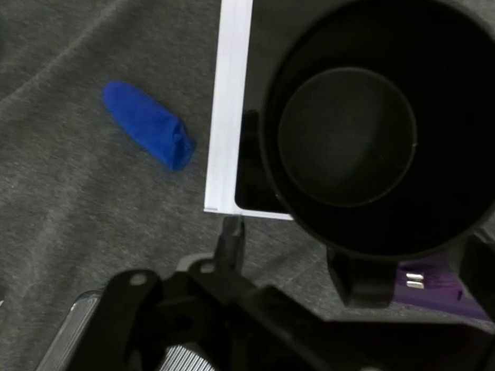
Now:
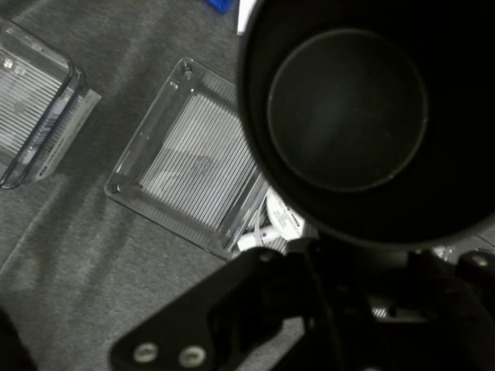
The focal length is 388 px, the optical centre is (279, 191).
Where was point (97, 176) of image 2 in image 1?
out of view
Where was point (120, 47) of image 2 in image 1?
[34, 222]
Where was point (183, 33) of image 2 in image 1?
[123, 199]
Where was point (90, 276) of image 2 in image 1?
out of view
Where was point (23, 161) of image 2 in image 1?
out of view
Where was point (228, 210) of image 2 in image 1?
out of view
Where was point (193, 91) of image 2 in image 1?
hidden
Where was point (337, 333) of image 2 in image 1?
on the gripper
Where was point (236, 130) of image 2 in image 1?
hidden
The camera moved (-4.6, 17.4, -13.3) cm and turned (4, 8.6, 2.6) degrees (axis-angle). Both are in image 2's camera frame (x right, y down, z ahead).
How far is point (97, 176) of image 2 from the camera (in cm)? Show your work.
In image 1: out of view, so can't triangulate
Depth ≈ 35.3 cm
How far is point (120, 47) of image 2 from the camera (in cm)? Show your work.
In image 1: (34, 222)
Lens distortion: small
Corrected for the turn = (34, 222) rotated by (-4, -8.6, -2.6) degrees = (-57, 269)
Parallax in y = 269 - 47 = 222 px
Pixels from centre = 269 - 191 = 78 px
Depth = (focal length × move down - pixels from centre × move ahead) / parallax = (388 × 17.4 - 78 × (-13.3)) / 222 = (6751.2 - (-1037.4)) / 222 = 7788.6 / 222 = 35.1 cm
